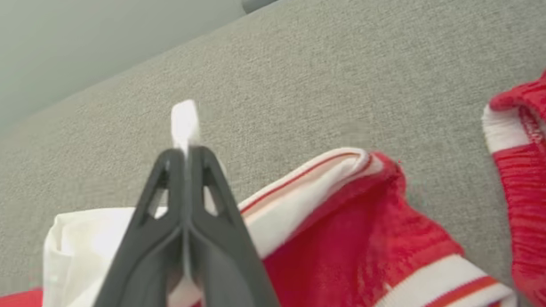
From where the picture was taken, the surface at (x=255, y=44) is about 11.4 inches away.
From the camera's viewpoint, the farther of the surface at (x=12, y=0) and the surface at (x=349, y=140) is the surface at (x=12, y=0).
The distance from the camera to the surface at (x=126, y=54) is 27.5 inches.
